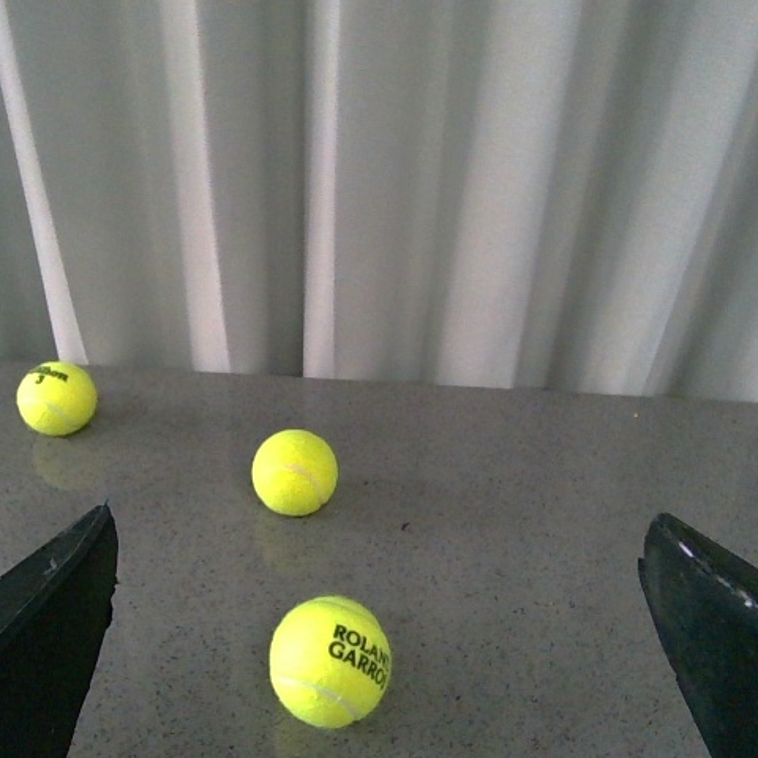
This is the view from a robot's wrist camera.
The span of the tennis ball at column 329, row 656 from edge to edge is 65 mm.
